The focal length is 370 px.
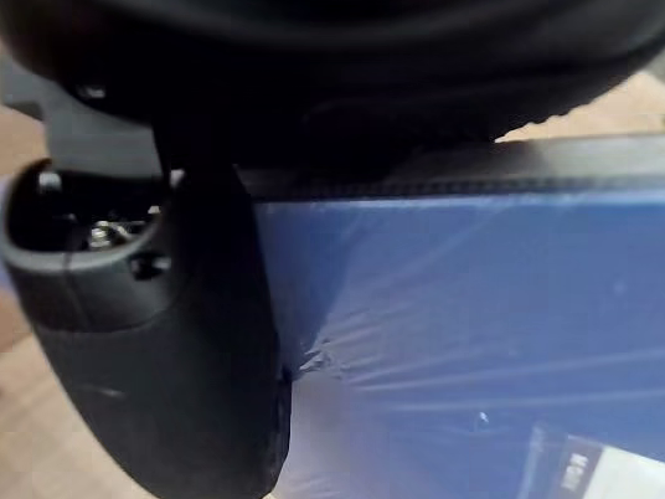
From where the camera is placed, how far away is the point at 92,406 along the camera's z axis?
6.3 cm

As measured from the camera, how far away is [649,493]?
0.238 ft

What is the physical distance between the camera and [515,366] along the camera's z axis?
65 mm

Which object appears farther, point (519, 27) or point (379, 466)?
point (379, 466)

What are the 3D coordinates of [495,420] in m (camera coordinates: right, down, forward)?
(0.032, 0.034, 0.075)

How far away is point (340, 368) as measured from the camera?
0.271 ft

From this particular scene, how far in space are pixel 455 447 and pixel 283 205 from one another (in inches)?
2.70

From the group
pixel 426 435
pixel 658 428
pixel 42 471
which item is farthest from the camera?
pixel 42 471

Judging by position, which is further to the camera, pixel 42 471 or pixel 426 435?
pixel 42 471

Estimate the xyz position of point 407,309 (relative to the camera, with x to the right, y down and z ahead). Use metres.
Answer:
(0.013, 0.011, 0.066)

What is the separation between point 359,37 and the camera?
4.4cm

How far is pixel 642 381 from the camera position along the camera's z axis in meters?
0.058

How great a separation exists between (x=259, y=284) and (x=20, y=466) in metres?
0.315

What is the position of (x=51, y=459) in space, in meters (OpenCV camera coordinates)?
(-0.204, 0.153, 0.258)

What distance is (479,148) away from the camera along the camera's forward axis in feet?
0.199

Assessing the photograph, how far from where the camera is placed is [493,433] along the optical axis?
3.06 inches

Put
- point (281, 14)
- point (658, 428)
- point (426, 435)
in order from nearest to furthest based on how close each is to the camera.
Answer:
point (281, 14) < point (658, 428) < point (426, 435)

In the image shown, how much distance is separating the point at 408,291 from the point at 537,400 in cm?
3.1

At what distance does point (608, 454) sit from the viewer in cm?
7.0

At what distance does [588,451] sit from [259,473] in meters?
0.065

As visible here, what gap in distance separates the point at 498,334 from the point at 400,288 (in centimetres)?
1.7

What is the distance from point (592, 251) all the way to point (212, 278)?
0.053 metres

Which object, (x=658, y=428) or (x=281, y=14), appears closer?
(x=281, y=14)
